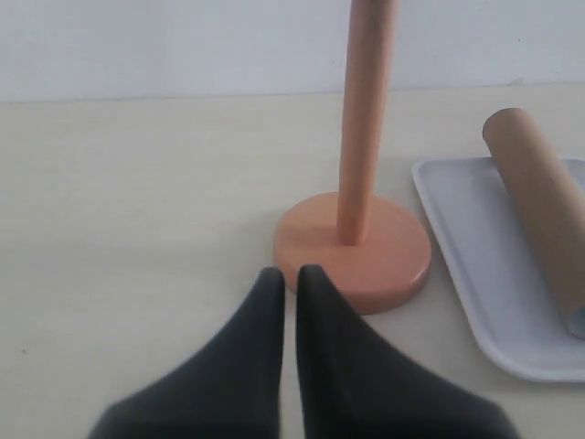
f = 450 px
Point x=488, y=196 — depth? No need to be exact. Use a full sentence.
The depth of point x=488, y=196 is 0.45 metres.
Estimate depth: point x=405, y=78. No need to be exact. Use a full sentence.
The z-distance from the camera to point x=405, y=78 is 0.67 metres.
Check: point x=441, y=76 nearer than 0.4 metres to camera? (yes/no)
no
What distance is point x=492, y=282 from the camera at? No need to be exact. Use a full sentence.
In this image, the depth of point x=492, y=282 is roughly 0.36 metres.
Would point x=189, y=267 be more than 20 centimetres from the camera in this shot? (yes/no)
yes
